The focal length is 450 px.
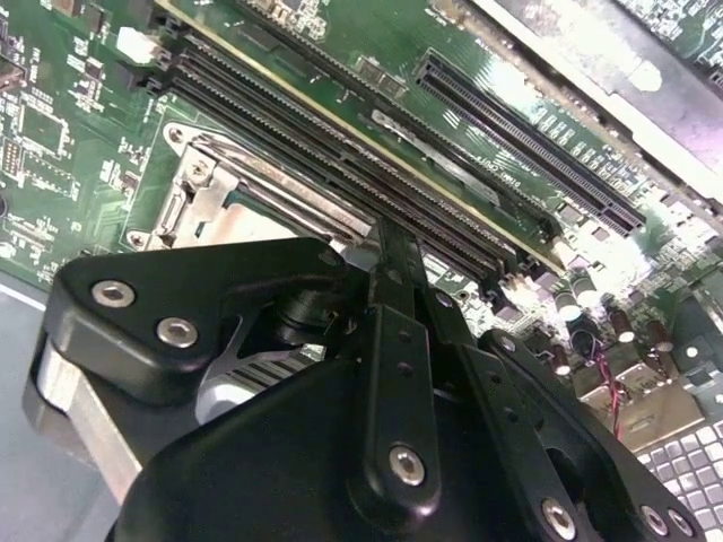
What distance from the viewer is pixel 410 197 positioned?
0.160 m

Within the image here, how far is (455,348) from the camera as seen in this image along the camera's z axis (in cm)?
10.0

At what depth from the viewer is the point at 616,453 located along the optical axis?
0.090 m

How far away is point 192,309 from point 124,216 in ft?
0.443

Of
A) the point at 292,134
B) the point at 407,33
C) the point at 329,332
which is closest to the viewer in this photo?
the point at 329,332

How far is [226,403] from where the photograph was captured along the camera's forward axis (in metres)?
0.238

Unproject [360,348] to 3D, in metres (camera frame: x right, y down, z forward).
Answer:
(0.000, 0.016, 0.091)

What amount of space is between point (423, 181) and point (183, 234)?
0.098 m

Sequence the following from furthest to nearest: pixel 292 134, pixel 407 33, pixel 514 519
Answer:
pixel 292 134 > pixel 407 33 > pixel 514 519

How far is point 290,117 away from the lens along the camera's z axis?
0.149m

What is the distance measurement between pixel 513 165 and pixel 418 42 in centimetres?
5.2

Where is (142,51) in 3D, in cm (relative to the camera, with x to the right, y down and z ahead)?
(-6.3, -6.3, 12.9)

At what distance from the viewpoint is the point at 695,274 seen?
6.64 inches

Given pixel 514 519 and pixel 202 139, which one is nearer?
pixel 514 519

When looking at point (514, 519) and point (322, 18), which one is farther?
point (322, 18)

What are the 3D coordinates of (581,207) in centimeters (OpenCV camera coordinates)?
(7.3, -2.0, 14.7)

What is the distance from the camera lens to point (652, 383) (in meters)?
0.183

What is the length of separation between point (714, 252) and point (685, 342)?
38 mm

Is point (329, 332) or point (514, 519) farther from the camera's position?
point (329, 332)

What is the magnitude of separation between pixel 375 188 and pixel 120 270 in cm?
10.0

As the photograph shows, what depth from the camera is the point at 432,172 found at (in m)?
0.150

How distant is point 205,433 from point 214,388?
18.9 cm

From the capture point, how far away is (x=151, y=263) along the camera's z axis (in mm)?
81
